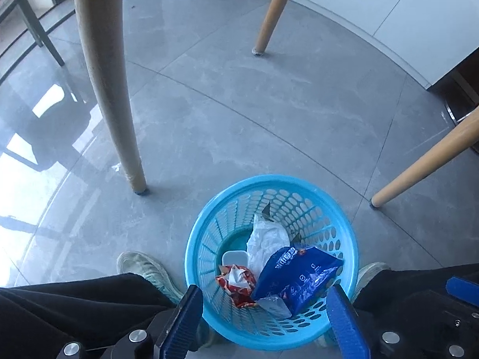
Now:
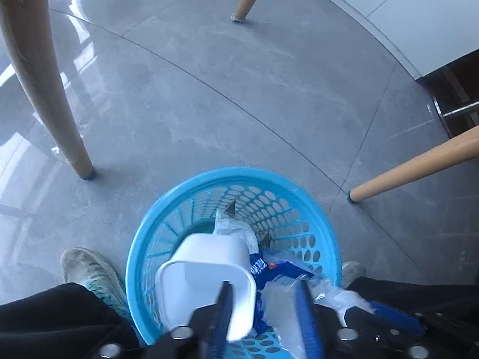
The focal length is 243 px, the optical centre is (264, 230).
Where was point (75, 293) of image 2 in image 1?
[133, 280]
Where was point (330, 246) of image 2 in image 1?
[347, 233]
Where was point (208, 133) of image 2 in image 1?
[244, 155]
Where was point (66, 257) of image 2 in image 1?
[122, 258]
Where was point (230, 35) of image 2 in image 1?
[253, 67]
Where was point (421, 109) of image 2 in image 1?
[435, 118]
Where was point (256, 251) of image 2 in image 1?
[288, 245]
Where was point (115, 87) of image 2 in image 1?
[160, 118]
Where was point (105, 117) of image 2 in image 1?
[153, 143]
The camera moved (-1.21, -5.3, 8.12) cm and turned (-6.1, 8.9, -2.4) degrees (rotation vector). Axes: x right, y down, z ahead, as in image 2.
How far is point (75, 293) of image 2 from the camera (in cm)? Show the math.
Match in image 1: (133, 280)
Lens distortion: too large to triangulate
Estimated depth ≈ 26.6 cm
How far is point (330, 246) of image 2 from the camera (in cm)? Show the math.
Match in image 1: (347, 233)
Lens distortion: small
Corrected for the turn = (347, 233) rotated by (6.1, -8.9, 2.4) degrees = (307, 210)
Disparity in y = 210 - 246 = -36 px
Pixels from centre = 210 - 230 = -20 px
Depth = (focal length * move down - pixels from centre * move ahead) / disparity = (243 * (-5.3) - (-20) * 8.12) / (-36) = (-1287.9 - (-162.4)) / (-36) = -1125.5 / (-36) = 31.3 cm
